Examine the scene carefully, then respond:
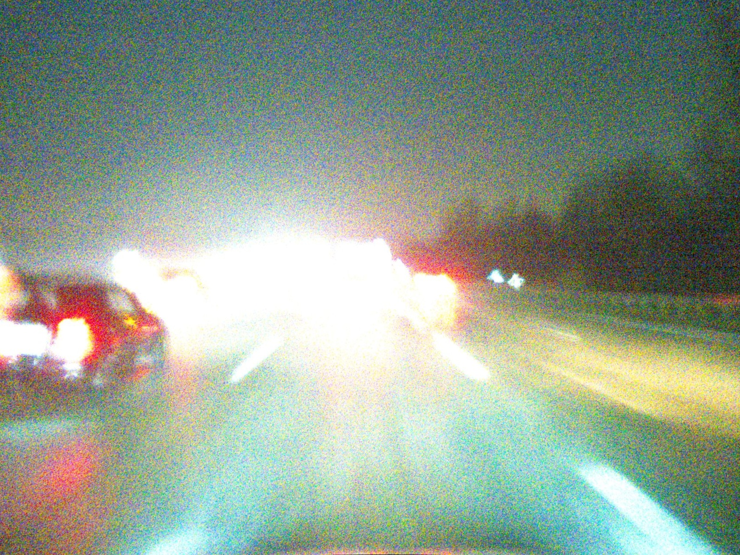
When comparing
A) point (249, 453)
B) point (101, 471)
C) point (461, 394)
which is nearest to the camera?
point (101, 471)

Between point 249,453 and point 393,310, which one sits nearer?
point 249,453

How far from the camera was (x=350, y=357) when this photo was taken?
13.3 m

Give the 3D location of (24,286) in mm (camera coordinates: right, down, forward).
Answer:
(-3300, 82, 7191)

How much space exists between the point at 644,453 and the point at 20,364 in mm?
5570

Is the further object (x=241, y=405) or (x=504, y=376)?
(x=504, y=376)

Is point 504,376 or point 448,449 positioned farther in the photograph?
point 504,376

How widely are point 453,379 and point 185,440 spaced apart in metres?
4.91

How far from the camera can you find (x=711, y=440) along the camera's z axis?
22.6 feet

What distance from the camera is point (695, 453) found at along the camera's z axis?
643 cm

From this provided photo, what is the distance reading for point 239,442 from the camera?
6.77 meters

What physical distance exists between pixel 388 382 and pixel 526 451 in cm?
406

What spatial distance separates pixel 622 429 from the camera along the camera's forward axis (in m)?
7.37

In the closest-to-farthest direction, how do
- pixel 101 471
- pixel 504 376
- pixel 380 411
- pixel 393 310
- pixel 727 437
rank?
pixel 101 471, pixel 727 437, pixel 380 411, pixel 504 376, pixel 393 310

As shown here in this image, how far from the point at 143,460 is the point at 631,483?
3815 millimetres

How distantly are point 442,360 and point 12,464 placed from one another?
8490mm

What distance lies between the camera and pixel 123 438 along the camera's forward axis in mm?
6936

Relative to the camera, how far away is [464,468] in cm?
598

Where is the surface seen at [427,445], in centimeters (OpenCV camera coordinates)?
(52, 144, 674)

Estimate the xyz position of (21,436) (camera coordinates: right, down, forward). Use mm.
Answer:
(-3191, 1389, 6896)

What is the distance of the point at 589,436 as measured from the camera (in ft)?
23.2

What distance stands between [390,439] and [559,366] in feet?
20.3

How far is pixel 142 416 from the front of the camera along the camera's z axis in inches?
318
